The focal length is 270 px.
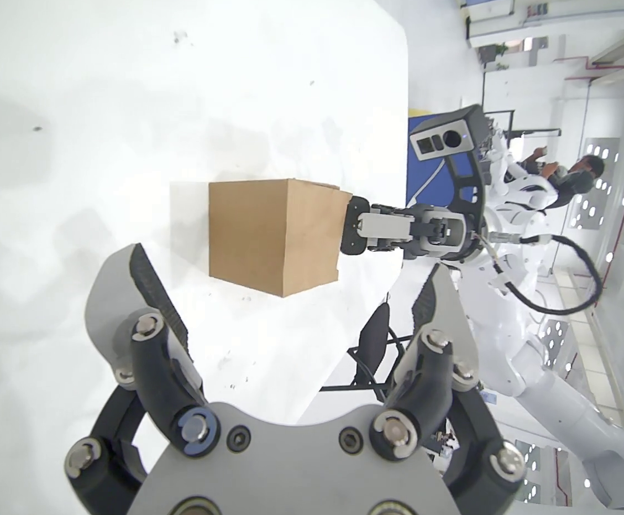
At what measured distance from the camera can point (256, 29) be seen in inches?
8.84

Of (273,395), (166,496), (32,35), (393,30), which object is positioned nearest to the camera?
(166,496)

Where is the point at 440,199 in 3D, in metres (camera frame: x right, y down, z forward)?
(0.671, -0.302, 1.419)

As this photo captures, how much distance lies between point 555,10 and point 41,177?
713.9cm

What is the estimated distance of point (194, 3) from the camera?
6.77 inches

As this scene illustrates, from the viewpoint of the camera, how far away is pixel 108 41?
0.133 meters

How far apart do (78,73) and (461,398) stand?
0.737 ft

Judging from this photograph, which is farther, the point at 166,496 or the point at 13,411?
the point at 13,411

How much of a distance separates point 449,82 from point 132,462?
5760 millimetres

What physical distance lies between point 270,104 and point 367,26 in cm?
29.1

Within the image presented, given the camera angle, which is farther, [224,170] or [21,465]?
[224,170]

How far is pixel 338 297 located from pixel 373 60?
0.405 m

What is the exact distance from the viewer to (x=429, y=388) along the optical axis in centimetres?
6.9

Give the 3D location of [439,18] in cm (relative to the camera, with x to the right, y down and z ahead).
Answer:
(177.9, -330.5, 352.8)

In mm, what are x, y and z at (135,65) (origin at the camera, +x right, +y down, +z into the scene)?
(-109, -119, 148)

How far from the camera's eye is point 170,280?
192 millimetres

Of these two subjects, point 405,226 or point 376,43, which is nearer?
point 405,226

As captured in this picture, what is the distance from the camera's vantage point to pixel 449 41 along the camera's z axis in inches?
161.40

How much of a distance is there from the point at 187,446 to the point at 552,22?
7.059 metres

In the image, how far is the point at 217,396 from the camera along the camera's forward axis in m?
0.251

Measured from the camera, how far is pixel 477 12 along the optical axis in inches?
176.95

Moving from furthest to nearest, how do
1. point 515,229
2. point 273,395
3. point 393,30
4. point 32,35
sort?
1. point 393,30
2. point 273,395
3. point 515,229
4. point 32,35

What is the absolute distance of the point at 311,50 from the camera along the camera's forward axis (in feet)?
0.970
